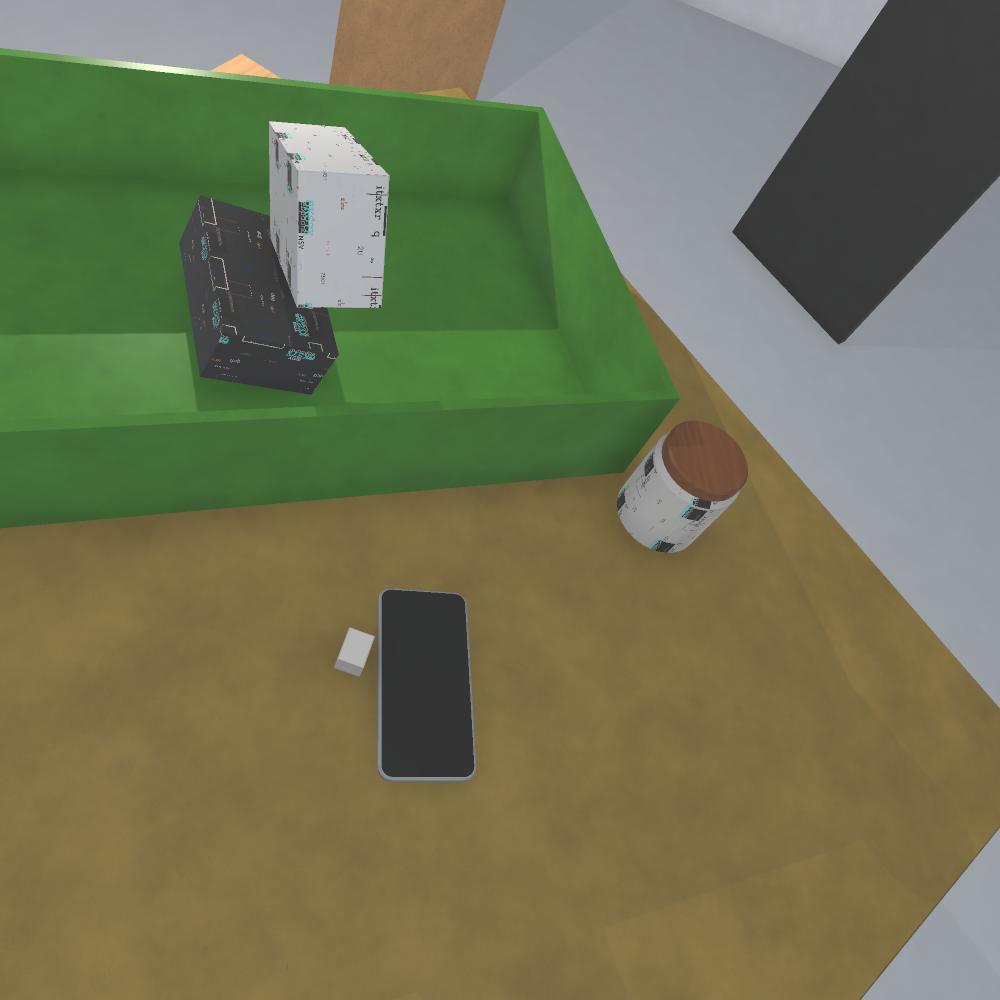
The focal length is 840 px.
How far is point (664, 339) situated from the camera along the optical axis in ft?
3.17

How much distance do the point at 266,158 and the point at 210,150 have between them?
0.181ft

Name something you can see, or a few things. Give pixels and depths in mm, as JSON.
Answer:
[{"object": "jar", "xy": [682, 486], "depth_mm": 721}, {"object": "phone", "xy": [424, 687], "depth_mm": 649}]

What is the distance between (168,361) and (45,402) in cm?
10.5

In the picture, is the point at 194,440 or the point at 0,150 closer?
the point at 194,440

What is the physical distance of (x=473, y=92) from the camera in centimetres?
238.7

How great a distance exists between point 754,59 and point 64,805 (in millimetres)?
3481

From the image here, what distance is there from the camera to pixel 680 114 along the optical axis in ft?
9.22

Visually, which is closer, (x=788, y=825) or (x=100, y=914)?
(x=100, y=914)

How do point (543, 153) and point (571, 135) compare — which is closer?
point (543, 153)

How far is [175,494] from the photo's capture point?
0.65 metres

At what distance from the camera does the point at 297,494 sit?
2.294 ft

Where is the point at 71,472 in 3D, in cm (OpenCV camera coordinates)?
(-30.0, -1.9, 58.9)

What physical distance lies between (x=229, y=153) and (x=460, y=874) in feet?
2.33

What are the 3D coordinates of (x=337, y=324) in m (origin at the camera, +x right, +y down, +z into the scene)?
(-0.159, -0.171, 0.822)

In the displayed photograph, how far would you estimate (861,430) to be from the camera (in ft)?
7.31

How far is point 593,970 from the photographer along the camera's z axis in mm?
586

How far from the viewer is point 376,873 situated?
577 millimetres
